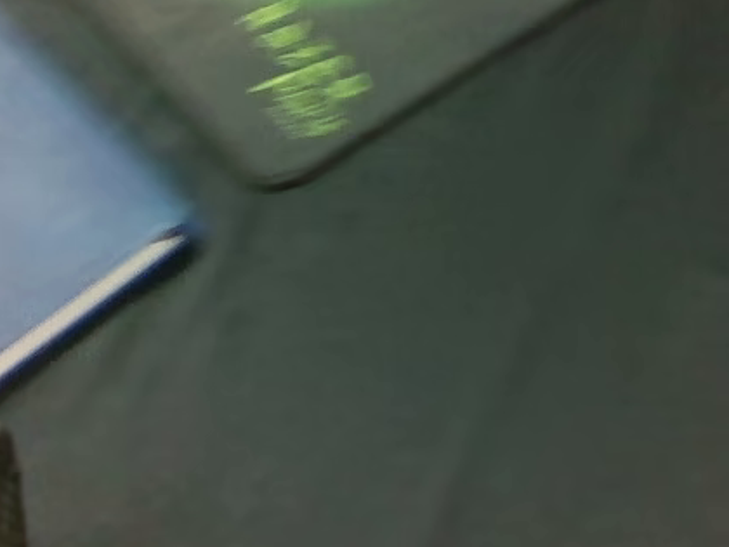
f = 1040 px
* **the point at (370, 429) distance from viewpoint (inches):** 15
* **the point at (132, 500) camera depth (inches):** 15
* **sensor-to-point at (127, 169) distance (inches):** 17
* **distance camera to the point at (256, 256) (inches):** 17
